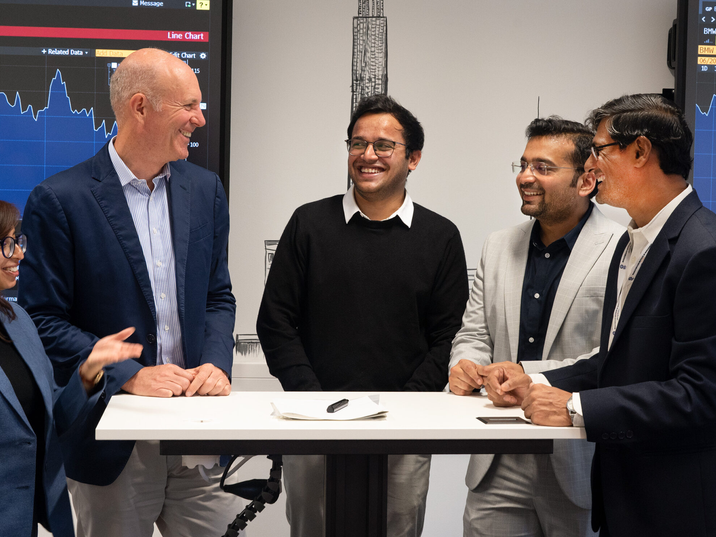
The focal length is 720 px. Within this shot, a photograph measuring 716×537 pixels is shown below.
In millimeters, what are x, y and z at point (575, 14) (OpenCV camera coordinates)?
(1049, -1228, 3488)

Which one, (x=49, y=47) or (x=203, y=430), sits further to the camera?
(x=49, y=47)

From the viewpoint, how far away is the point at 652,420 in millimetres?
1722

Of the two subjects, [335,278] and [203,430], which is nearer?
[203,430]

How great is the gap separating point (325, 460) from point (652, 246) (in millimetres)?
1009

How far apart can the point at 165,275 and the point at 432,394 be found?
3.09 ft

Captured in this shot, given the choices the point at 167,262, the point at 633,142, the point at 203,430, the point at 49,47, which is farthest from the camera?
the point at 49,47

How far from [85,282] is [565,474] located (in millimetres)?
1640

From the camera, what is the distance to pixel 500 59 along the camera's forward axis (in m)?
3.45

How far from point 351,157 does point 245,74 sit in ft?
2.85

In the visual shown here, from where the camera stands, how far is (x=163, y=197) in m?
2.39

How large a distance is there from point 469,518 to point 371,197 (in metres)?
1.22

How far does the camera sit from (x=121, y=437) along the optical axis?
63.4 inches

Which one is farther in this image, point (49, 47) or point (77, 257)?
point (49, 47)

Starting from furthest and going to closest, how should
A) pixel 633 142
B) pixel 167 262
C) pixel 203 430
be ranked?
pixel 167 262, pixel 633 142, pixel 203 430

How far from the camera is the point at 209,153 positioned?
3180 mm

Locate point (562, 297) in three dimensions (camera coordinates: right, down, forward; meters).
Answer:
(0.68, 0.10, 2.41)

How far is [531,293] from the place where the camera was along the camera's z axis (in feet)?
8.24

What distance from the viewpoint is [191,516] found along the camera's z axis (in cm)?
233

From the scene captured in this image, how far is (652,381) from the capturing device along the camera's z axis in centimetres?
178

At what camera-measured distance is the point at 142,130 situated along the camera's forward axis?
7.65ft

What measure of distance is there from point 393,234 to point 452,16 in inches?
50.9

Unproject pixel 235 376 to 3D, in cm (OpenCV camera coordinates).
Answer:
(-58, 51, 338)
